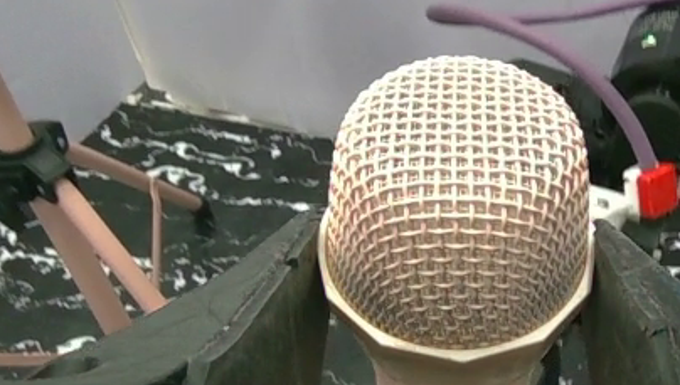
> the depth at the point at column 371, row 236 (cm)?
11.1 cm or so.
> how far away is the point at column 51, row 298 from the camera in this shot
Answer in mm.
Roughly 729 mm.
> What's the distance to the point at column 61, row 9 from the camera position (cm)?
Approximately 82.5 cm.
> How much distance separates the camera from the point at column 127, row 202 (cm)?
81.0 cm or so.
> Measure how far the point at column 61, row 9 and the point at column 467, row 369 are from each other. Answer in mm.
Best guess: 807 mm.
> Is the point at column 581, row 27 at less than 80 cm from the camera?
yes
